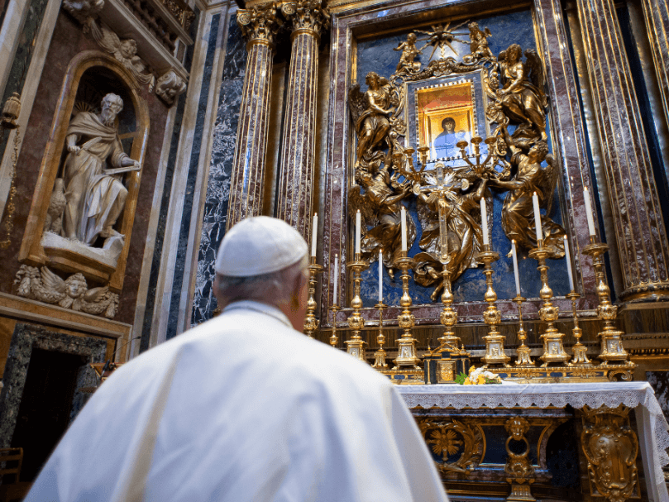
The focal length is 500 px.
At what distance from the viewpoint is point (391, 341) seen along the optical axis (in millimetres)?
5739

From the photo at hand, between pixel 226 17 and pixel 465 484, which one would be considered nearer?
pixel 465 484

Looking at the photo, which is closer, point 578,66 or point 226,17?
point 578,66

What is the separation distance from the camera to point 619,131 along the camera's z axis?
18.2 ft

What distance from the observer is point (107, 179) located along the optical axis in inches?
257

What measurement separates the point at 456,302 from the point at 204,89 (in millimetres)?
5419

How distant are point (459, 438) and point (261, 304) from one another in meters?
2.66

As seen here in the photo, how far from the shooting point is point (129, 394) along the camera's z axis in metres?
1.15

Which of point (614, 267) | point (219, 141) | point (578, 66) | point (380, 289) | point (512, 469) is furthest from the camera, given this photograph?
point (219, 141)

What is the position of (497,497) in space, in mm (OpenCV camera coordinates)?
(1092, 1651, 3301)

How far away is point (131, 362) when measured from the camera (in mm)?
1234

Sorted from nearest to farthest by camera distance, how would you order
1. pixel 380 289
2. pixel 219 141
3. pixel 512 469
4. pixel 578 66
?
pixel 512 469 → pixel 380 289 → pixel 578 66 → pixel 219 141

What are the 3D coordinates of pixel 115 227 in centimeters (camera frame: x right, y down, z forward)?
(-290, -31, 671)

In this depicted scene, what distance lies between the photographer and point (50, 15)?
5.95 m

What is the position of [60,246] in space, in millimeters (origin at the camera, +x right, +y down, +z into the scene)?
(-3047, -55, 5656)

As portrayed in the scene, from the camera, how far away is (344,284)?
6382 millimetres

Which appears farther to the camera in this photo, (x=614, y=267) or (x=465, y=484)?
(x=614, y=267)

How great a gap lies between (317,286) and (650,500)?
415cm

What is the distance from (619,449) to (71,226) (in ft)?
19.4

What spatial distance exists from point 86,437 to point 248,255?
564mm

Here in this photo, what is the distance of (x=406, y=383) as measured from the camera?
3728 millimetres

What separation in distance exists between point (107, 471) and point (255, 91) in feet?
23.0

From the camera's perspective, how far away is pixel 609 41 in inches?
235
